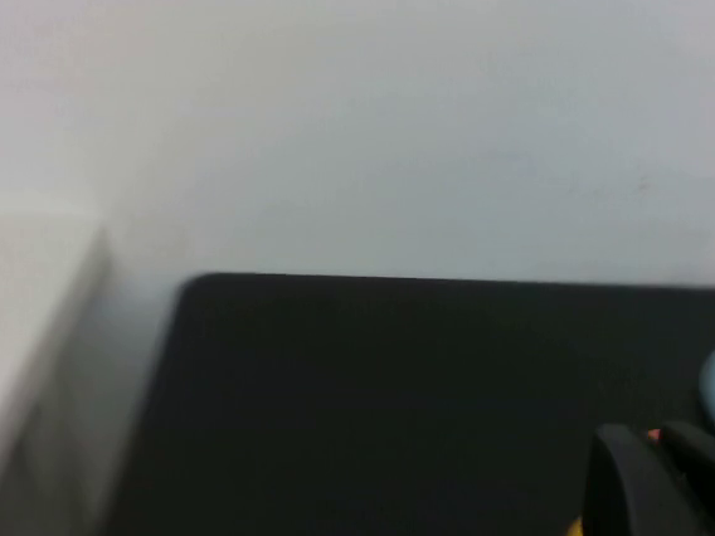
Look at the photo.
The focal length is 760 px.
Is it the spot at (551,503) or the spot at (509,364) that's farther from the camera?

I'd go with the spot at (509,364).

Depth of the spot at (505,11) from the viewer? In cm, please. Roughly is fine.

It's about 60 centimetres away.

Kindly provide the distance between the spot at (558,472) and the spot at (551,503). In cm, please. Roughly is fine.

Approximately 3 centimetres.

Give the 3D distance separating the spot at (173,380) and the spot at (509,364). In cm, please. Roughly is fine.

Roughly 28 centimetres in a straight line.

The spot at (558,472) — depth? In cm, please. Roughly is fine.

It's about 55 centimetres away.

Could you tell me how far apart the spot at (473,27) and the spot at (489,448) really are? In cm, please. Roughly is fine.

The distance is about 32 centimetres.

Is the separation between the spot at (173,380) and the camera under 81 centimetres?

yes

